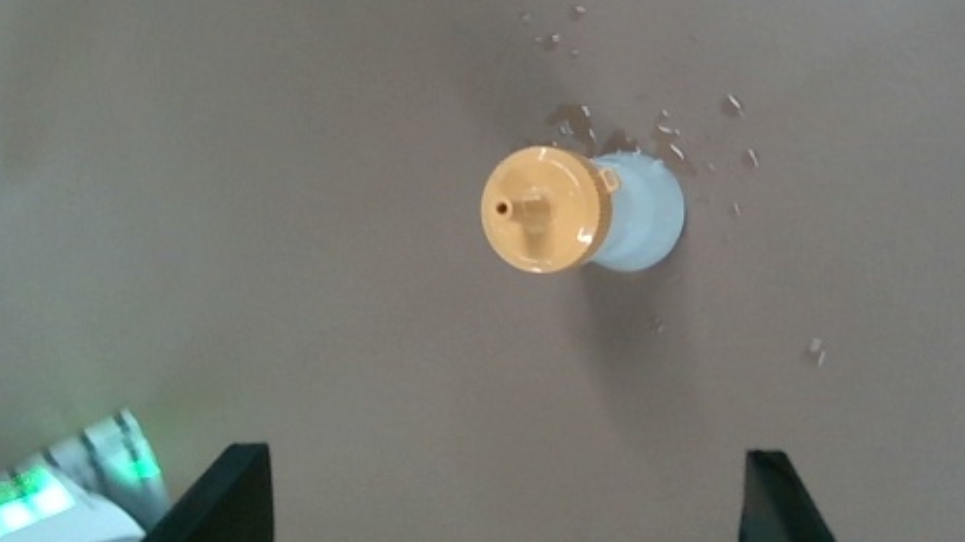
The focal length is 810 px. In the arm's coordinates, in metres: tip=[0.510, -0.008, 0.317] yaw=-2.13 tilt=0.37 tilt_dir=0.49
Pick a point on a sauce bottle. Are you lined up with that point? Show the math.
Sauce bottle: at (632, 215)
Spot straight below the gripper: (723, 308)
Offset right in the picture ~ -0.020 m
Offset up in the picture ~ 0.052 m
Picture right, in the arm's axes = (cos(yaw), sin(yaw)) = (cos(-2.13), sin(-2.13)) = (-0.531, -0.848)
Picture up, in the arm's axes = (-sin(yaw), cos(yaw)) = (0.848, -0.531)
Move = offset right * picture right + offset up * picture up = -0.020 * (-0.531, -0.848) + 0.052 * (0.848, -0.531) = (0.055, -0.011) m
New position = tip + move = (0.510, -0.008) + (0.055, -0.011) = (0.565, -0.019) m
Length of the move = sqrt(0.055**2 + (-0.011)**2) = 0.056 m
Lined up (within 0.02 m)? 0.056 >= 0.02, so no
